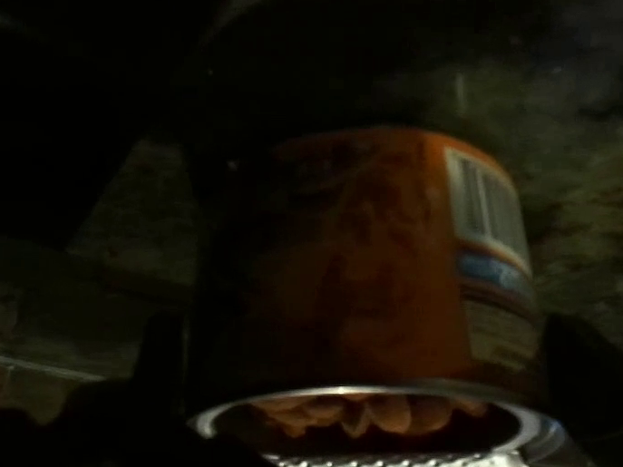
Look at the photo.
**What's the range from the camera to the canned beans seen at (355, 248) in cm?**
about 12.9 cm

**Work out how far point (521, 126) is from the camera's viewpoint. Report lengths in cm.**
about 15.7 cm

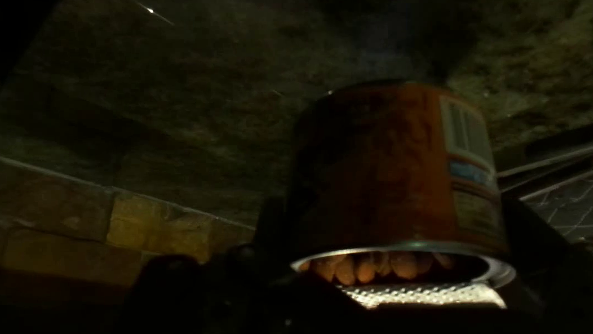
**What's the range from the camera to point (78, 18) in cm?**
about 19.3 cm

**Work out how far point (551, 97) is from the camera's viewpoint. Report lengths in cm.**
about 25.5 cm

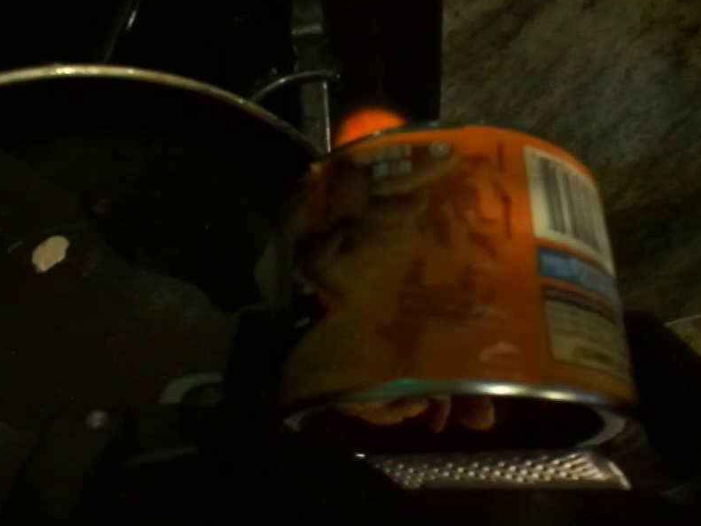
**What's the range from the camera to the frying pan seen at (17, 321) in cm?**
about 24.0 cm

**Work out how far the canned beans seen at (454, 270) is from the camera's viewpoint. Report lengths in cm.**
about 12.4 cm

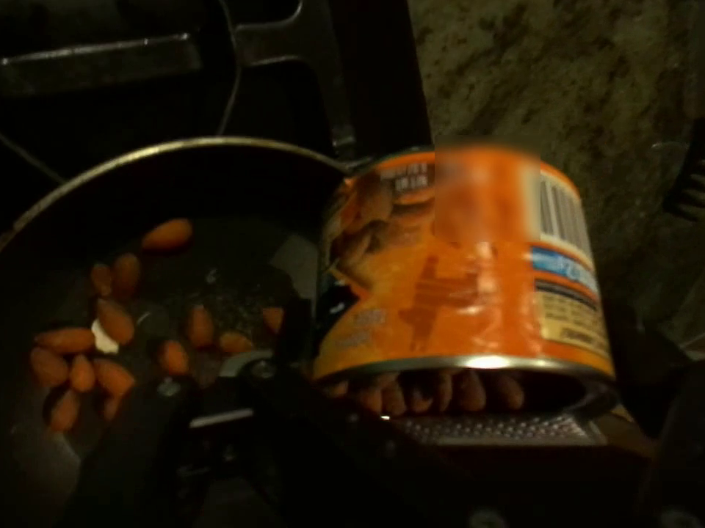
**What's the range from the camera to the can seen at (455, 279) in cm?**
about 12.6 cm

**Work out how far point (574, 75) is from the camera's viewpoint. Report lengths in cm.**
about 39.5 cm

